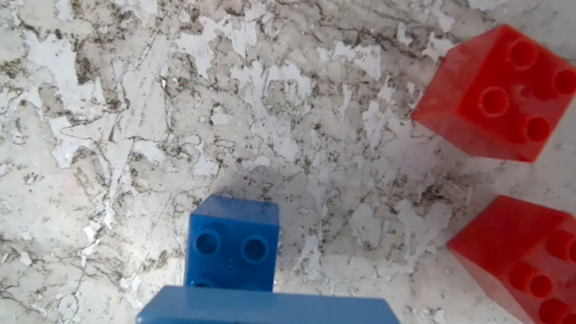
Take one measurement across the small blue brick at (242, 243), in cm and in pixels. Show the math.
True size ≈ 2.8 cm
Opposite edges: (188, 239), (277, 247)
Apparent size = √((277 − 188)² + (247 − 239)²) = 89 px
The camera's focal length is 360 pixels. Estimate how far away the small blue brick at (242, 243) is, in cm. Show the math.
Distance from the camera = focal length × true size / apparent size = 360 × 2.8 / 89 = 11.3 cm
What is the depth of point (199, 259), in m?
0.113
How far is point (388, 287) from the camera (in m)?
0.161
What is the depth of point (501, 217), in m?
0.144
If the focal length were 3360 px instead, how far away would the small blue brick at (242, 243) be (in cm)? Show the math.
Distance from the camera = focal length × true size / apparent size = 3360 × 2.8 / 89 = 105.7 cm
